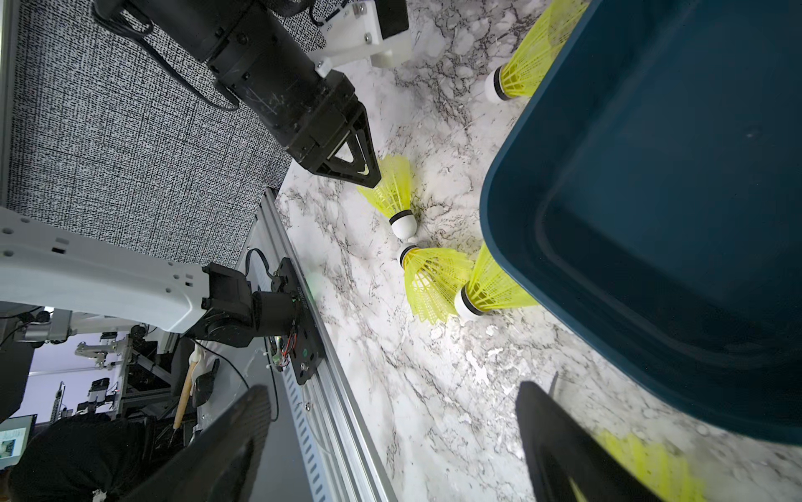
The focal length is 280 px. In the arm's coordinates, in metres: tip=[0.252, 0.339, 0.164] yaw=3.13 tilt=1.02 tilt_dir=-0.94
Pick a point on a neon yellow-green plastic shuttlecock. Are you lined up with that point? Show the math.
Neon yellow-green plastic shuttlecock: pixel (516, 79)
Spot straight below the gripper: (541, 368)
Gap right in the picture ≈ 0.022 m, after correcting for the viewing angle (in raw pixels, the point is left of the landing spot)
Gap up in the picture ≈ 0.193 m
Picture right, in the arm's axes = (cos(yaw), sin(yaw)) = (cos(3.13), sin(3.13)) = (-1.000, 0.012)
Picture up, in the arm's axes = (-sin(yaw), cos(yaw)) = (-0.012, -1.000)
Move = gap right × picture right + gap up × picture up = 0.022 × (-1.000, 0.012) + 0.193 × (-0.012, -1.000) = (-0.024, -0.193) m
Target = tip + move = (0.252, 0.339) + (-0.024, -0.193) = (0.228, 0.146) m
Length of the move = √((-0.024)² + (-0.193)²) = 0.194 m
Lined up (within 0.02 m)? 0.194 ≥ 0.02, so no
